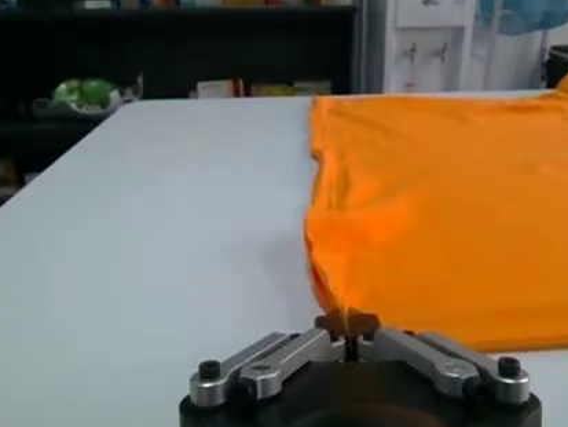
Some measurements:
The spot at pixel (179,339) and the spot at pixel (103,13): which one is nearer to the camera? The spot at pixel (179,339).
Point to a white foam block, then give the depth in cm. Can't see any white foam block.
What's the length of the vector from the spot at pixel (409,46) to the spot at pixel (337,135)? Approx. 112.0 cm.
